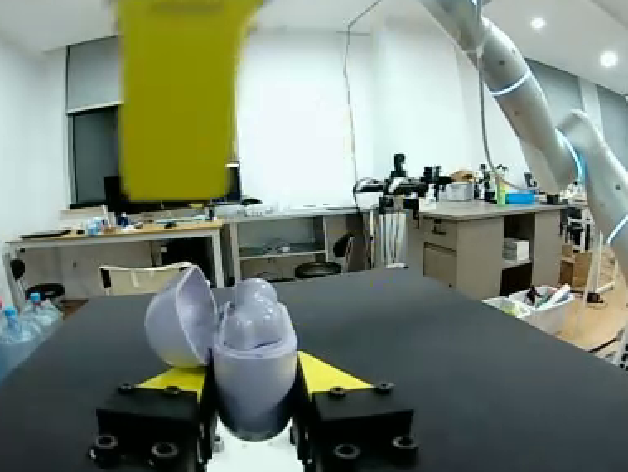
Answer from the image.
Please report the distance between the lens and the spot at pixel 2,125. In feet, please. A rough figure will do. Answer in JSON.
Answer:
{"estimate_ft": 6}
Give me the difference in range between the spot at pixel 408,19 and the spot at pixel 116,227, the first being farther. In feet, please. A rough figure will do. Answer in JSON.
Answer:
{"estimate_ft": 2}
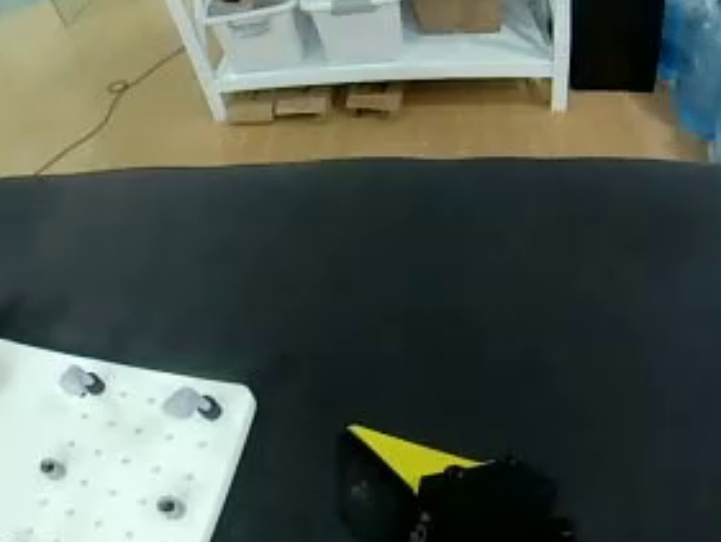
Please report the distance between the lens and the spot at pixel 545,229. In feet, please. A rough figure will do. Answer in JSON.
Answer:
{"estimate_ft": 1}
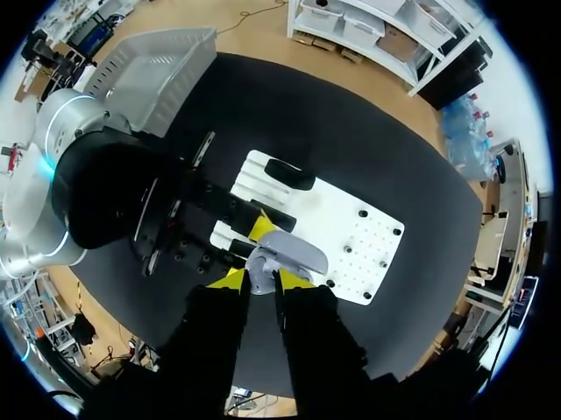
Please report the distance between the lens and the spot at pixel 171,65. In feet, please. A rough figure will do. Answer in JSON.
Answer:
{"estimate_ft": 1}
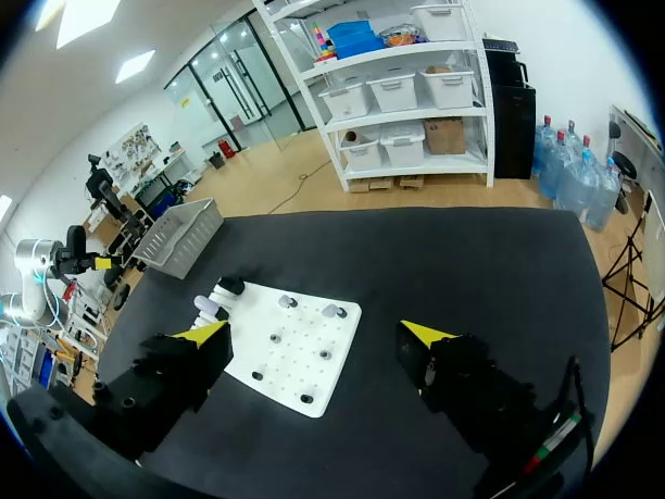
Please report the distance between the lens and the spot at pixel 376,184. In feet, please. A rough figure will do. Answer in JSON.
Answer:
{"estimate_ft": 6}
